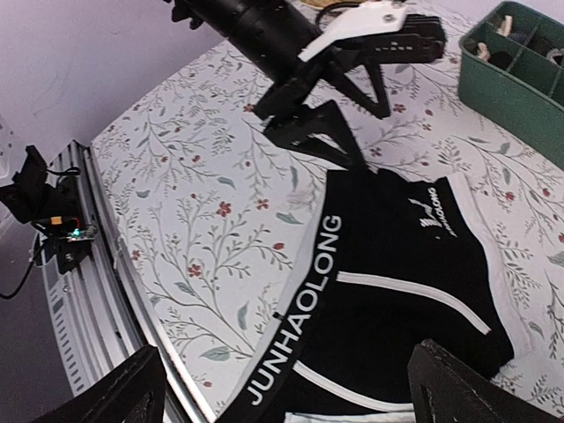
Is the dark green divider box at x=522, y=97 leftward or rightward of the gripper?
Answer: right
Ignoring left-right and up-down, how far ahead of the fingers along the gripper's axis is the underwear at x=398, y=268? Give it in millimeters. Just the number.
Answer: 143
Left or right of the gripper: the underwear at x=398, y=268?
Answer: right
Homework: given the wrist camera view, must the robot's hand move up or down to point directly at the dark green divider box at x=522, y=97?
Answer: up
How far must the jaws travel forward to reach the level of the dark green divider box at x=522, y=97? Give it in millimeters. Just the number.
Answer: 201
